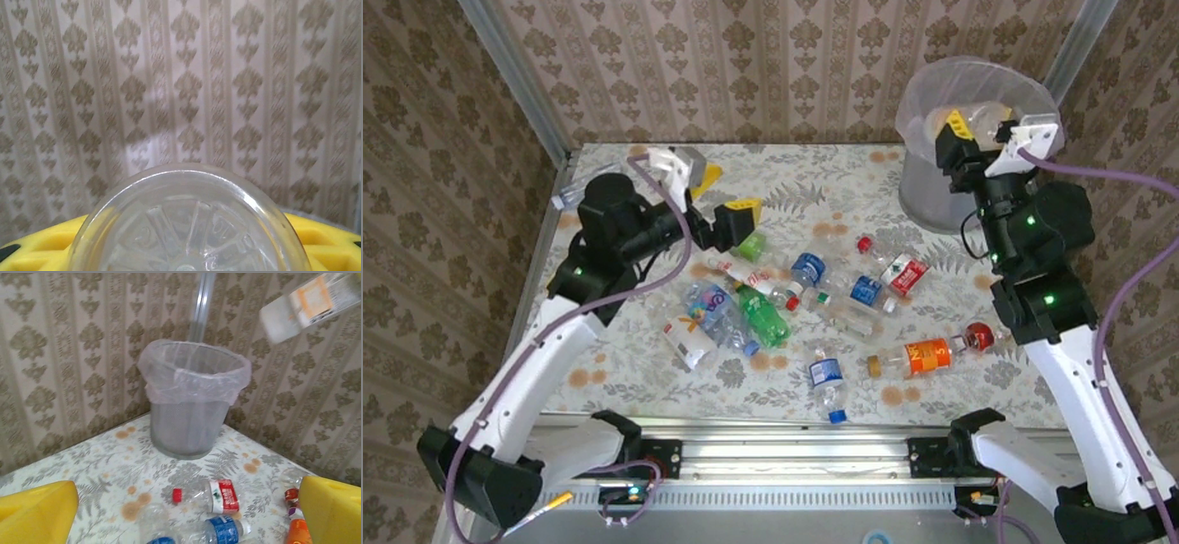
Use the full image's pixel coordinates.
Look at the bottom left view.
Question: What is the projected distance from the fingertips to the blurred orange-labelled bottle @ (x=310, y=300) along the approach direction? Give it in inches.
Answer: 9.0 inches

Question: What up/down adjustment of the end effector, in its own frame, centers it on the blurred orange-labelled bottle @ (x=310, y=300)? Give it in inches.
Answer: Up 2.9 inches

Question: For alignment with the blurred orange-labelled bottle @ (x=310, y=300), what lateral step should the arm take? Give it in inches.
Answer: Right 6.1 inches

